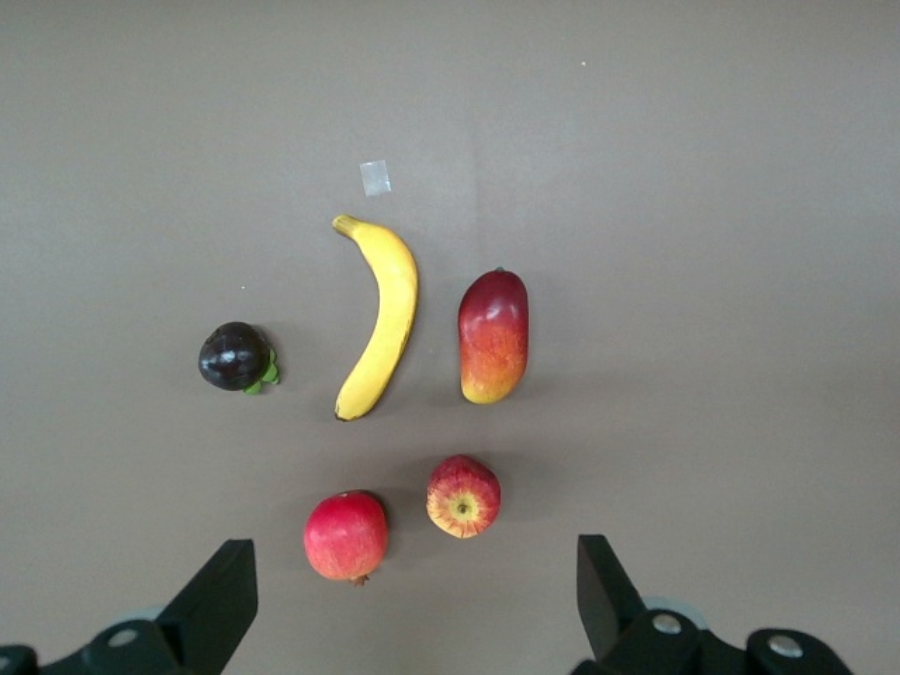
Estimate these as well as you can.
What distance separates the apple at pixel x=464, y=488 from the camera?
0.485 meters or so.
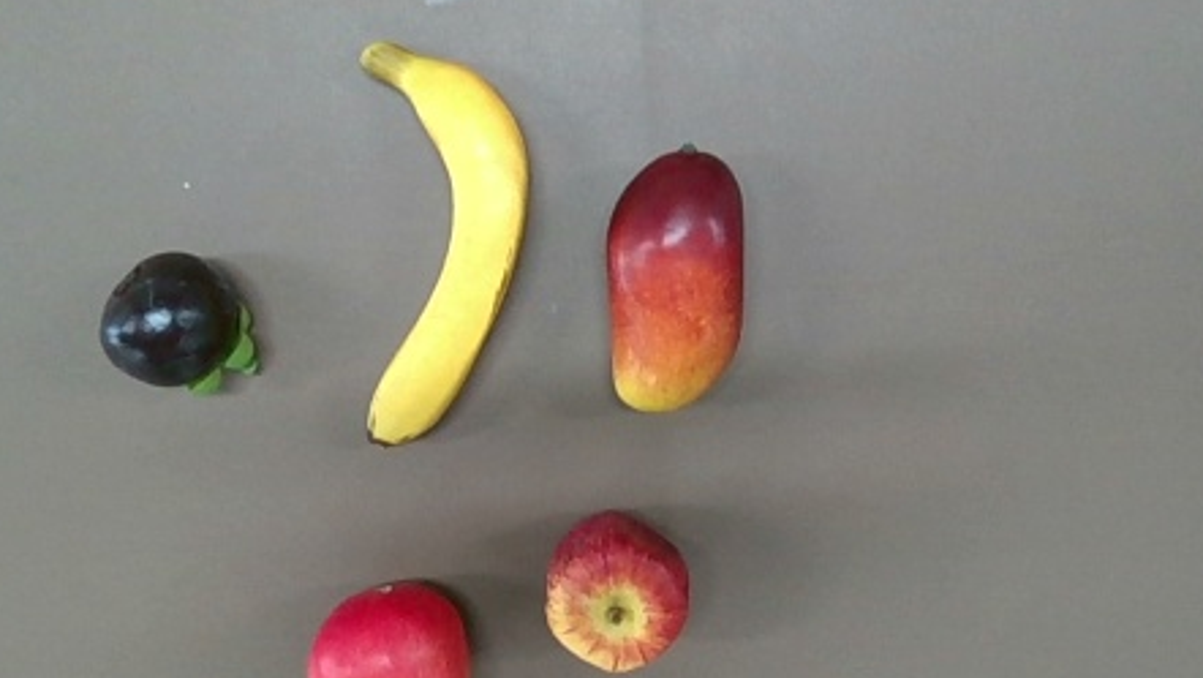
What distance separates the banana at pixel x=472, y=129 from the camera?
0.478 meters or so.
